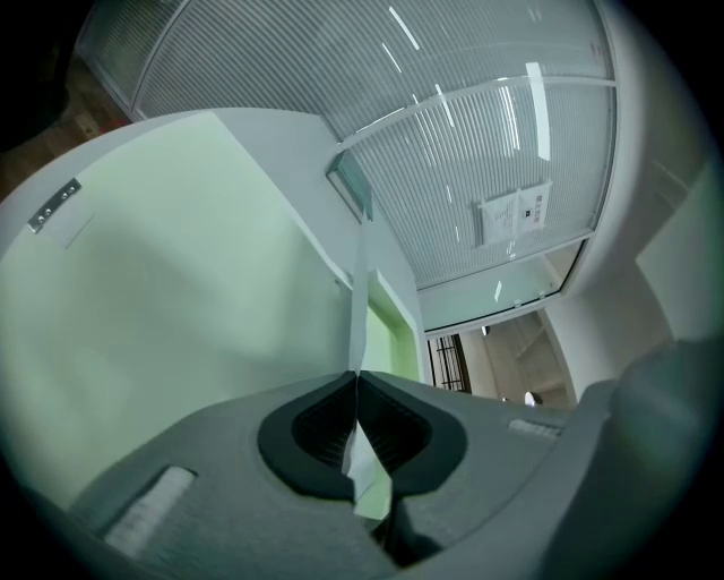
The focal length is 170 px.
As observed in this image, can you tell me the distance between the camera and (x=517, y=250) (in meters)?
0.945

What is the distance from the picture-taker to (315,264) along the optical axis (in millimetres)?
229

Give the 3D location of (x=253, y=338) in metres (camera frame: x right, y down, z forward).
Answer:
(-0.087, 0.041, 0.124)

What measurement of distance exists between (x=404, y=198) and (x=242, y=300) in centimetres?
84.7

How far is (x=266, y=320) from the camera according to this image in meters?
0.140

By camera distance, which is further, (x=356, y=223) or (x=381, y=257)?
(x=381, y=257)

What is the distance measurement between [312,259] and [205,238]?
0.448ft

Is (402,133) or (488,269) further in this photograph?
(488,269)

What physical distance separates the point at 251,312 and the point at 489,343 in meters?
6.529

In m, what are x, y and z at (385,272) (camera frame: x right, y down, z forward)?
(0.080, -0.051, 0.536)

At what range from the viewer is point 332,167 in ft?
1.245

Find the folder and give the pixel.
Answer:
[170, 282]

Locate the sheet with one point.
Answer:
(360,293)

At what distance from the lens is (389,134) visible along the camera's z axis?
546 millimetres

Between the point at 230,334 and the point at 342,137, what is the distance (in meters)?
0.804

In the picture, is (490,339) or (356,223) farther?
(490,339)

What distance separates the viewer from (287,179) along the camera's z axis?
0.224m

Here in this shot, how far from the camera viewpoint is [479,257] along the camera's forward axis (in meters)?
1.034

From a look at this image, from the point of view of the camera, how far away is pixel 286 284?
0.174 m
